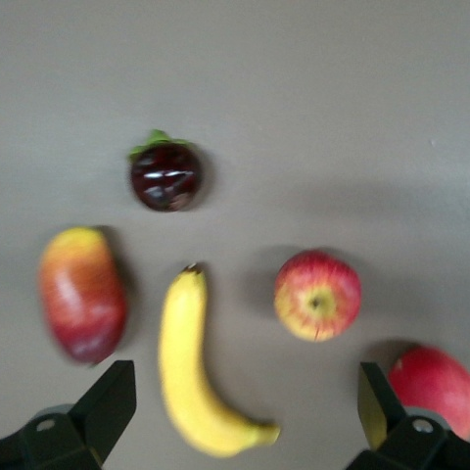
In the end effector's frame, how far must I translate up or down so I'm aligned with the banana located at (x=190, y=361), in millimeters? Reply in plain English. Move the gripper 63 mm down.
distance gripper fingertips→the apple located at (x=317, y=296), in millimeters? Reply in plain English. Around 145 mm to the apple located at (x=317, y=296).
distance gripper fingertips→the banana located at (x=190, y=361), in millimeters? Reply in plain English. Around 192 mm to the banana located at (x=190, y=361).
